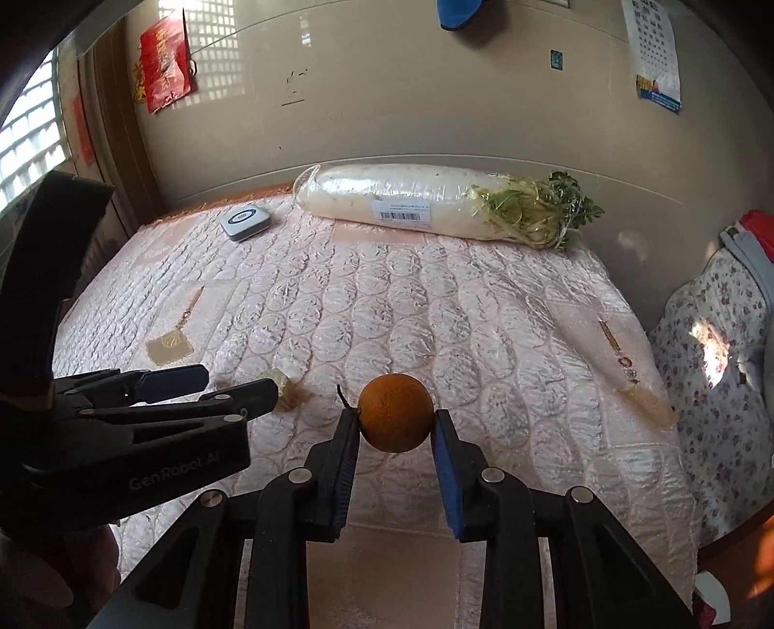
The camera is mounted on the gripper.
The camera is fifteen centimetres above the table.
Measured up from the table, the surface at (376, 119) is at eight centimetres.
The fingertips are three centimetres off the table.
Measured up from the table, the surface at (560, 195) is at six centimetres.
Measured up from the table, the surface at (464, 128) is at six centimetres.
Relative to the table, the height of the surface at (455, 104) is eleven centimetres.
